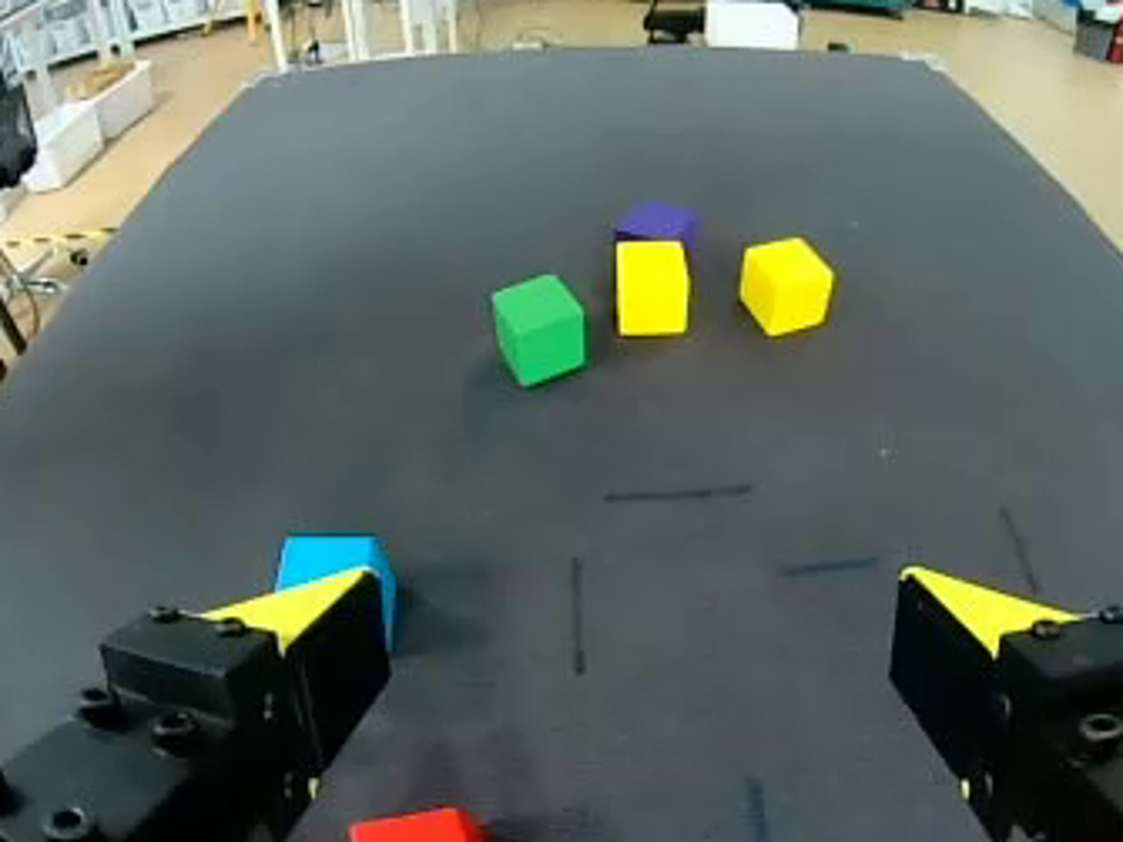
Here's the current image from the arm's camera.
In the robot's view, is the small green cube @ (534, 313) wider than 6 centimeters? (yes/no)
no
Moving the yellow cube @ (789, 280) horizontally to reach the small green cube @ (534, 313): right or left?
left
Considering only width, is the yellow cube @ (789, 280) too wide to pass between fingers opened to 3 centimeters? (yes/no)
yes
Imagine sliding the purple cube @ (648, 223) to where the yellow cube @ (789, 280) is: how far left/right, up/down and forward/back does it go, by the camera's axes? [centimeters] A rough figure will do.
right: 6 centimeters, down: 3 centimeters, back: 3 centimeters
